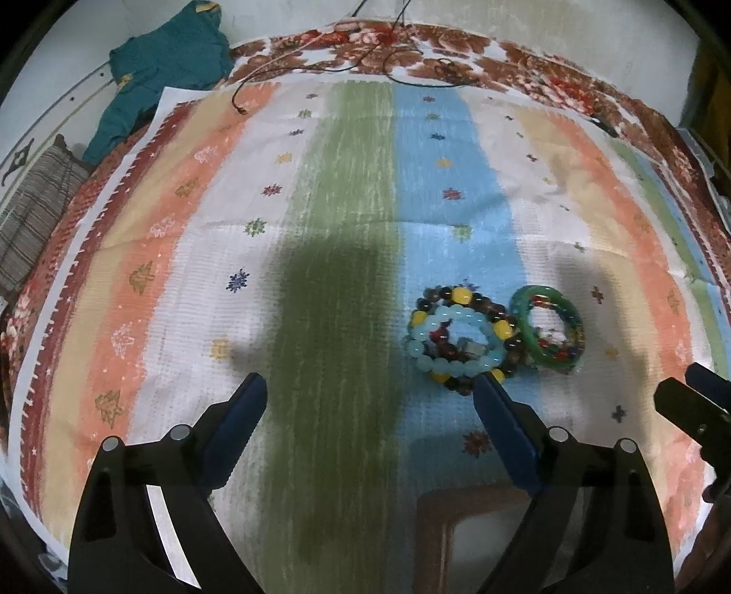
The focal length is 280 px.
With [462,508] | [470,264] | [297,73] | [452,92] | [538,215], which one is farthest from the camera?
[297,73]

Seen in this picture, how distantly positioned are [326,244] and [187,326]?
14.0cm

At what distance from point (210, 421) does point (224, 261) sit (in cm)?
18.7

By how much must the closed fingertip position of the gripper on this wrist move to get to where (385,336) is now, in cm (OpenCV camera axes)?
(1.1, -1.0, 6.9)

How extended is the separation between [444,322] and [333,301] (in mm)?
84

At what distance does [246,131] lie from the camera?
0.331 meters

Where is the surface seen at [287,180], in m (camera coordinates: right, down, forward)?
(-0.091, -0.132, 0.277)

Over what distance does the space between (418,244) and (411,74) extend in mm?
474

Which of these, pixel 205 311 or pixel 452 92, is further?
pixel 452 92

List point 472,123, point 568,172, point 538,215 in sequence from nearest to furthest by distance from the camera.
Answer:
point 538,215
point 568,172
point 472,123

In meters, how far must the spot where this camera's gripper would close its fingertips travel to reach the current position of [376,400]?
0.057

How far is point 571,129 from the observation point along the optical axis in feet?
1.242

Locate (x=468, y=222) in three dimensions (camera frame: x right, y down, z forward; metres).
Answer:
(0.093, -0.076, 0.249)

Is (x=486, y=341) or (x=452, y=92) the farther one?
(x=452, y=92)

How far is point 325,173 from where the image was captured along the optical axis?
0.281 metres

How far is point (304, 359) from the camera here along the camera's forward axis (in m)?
0.189

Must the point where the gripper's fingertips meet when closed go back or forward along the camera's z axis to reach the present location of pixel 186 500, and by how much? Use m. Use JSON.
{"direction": "back", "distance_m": 0.088}

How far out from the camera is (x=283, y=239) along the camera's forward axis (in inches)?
9.35

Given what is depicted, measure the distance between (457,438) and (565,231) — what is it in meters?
0.240

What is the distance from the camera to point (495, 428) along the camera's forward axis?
0.288 feet

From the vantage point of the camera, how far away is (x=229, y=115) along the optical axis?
363 mm

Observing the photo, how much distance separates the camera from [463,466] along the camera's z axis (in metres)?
0.159

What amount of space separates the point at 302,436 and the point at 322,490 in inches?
1.52

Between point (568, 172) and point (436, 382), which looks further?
point (568, 172)

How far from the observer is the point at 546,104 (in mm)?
425

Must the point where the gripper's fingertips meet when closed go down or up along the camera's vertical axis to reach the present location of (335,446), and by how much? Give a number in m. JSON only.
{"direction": "down", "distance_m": 0.058}

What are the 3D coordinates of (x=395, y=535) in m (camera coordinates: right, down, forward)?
(0.016, 0.151, 0.134)
